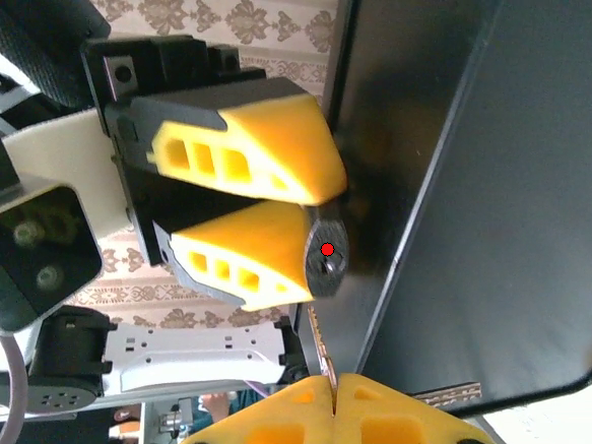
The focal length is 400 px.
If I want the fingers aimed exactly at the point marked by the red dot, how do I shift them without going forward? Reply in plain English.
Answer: To line the gripper up with the point marked by the red dot, it should move 1 millimeter left and 21 millimeters up.
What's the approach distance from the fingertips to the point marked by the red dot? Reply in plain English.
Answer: Along the gripper's pointing direction, the point marked by the red dot lies ahead of the fingertips by 35 millimeters.
